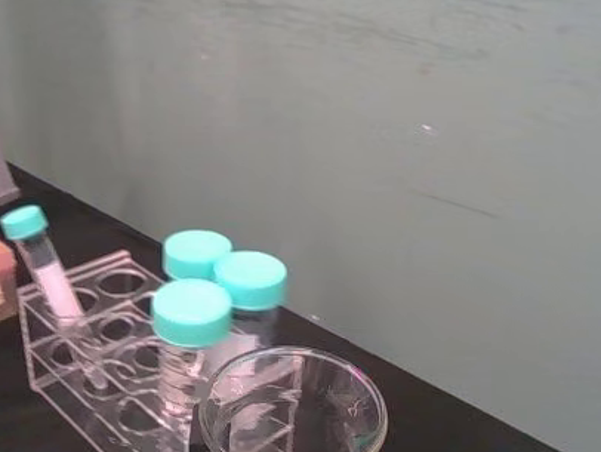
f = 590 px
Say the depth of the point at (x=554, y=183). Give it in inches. 26.1 inches
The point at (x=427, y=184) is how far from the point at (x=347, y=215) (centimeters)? 13.8 centimeters
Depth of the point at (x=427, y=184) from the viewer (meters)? 0.760 meters
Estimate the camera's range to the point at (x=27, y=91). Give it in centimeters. 130.6 centimeters
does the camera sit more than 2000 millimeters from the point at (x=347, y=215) no
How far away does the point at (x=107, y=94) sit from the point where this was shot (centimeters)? 111.5 centimeters
